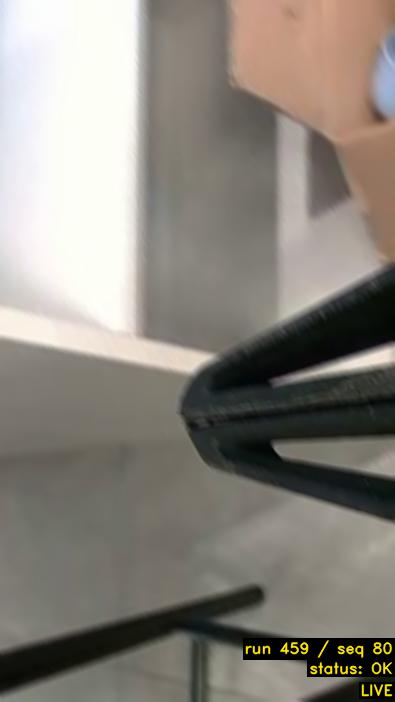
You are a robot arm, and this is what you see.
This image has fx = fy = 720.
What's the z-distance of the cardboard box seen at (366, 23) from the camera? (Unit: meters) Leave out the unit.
0.743
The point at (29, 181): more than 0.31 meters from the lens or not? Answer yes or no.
yes
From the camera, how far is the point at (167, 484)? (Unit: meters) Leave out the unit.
1.089
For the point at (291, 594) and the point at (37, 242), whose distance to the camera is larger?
point at (291, 594)
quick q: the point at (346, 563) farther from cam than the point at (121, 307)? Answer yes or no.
yes
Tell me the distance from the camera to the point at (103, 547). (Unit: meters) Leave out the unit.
1.182
